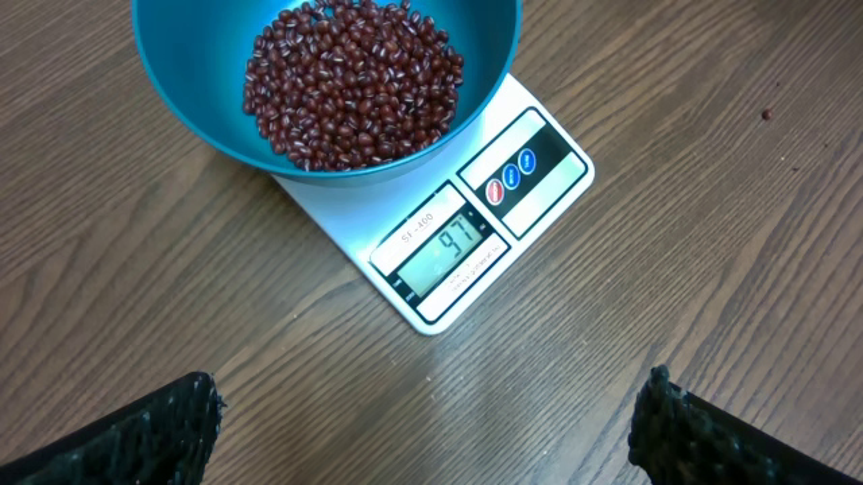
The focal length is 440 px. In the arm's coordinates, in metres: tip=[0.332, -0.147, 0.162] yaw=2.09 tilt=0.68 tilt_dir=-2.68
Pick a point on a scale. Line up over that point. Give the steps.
Scale: at (540, 177)
Where the gripper would land: (415, 362)
Offset right in the picture: about 0.073 m
Offset up in the picture: about 0.112 m
Picture right, in the arm's axes = (cos(yaw), sin(yaw)) = (cos(2.09), sin(2.09)) = (-0.496, 0.868)
Picture up, in the arm's axes = (-sin(yaw), cos(yaw)) = (-0.868, -0.496)
Move = offset right * picture right + offset up * picture up = 0.073 * (-0.496, 0.868) + 0.112 * (-0.868, -0.496) = (-0.133, 0.008) m
Goal = tip + move = (0.332, -0.147) + (-0.133, 0.008) = (0.199, -0.139) m
Distance to move = sqrt((-0.133)^2 + 0.008^2) = 0.133 m
Lined up before moving (within 0.02 m)? 0.133 >= 0.02, so no
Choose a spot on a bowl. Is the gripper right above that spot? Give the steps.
Bowl: at (190, 108)
Where the gripper would land: (415, 362)
Offset right in the picture: about -0.102 m
Offset up in the picture: about 0.110 m
Picture right, in the arm's axes = (cos(yaw), sin(yaw)) = (cos(2.09), sin(2.09)) = (-0.496, 0.868)
Picture up, in the arm's axes = (-sin(yaw), cos(yaw)) = (-0.868, -0.496)
Move = offset right * picture right + offset up * picture up = -0.102 * (-0.496, 0.868) + 0.110 * (-0.868, -0.496) = (-0.045, -0.143) m
Goal = tip + move = (0.332, -0.147) + (-0.045, -0.143) = (0.287, -0.290) m
Distance to move = sqrt((-0.045)^2 + (-0.143)^2) = 0.150 m
Lined up (within 0.02 m)? 0.150 >= 0.02, so no
